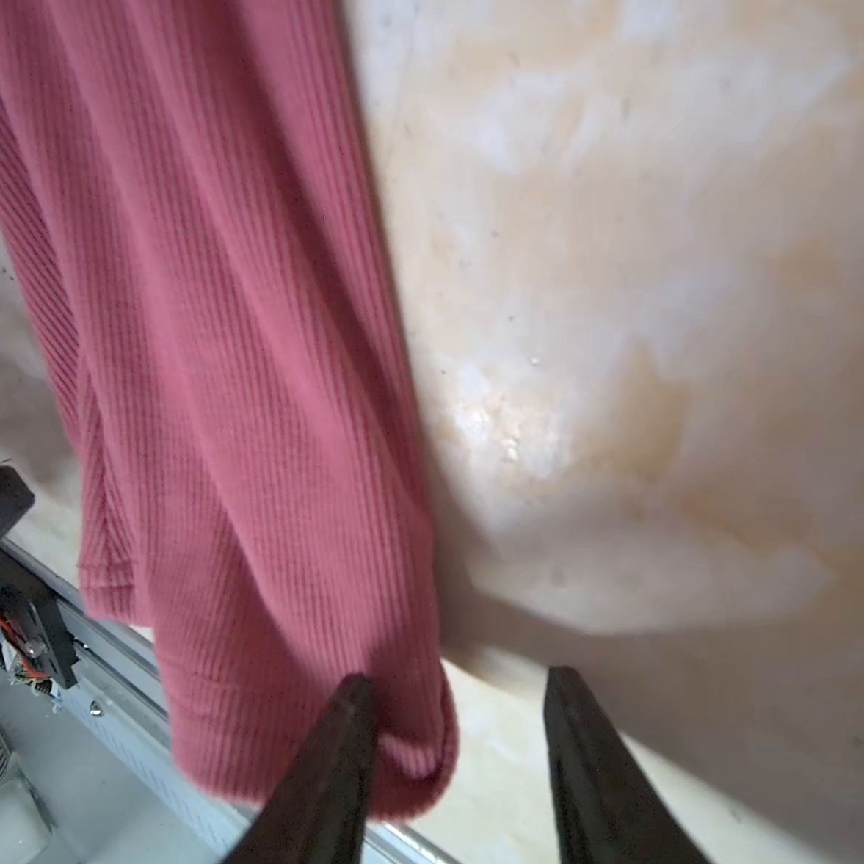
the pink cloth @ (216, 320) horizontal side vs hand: left
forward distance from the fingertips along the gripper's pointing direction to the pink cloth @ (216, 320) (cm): 3
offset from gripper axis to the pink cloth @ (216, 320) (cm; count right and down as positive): [-5, -6]
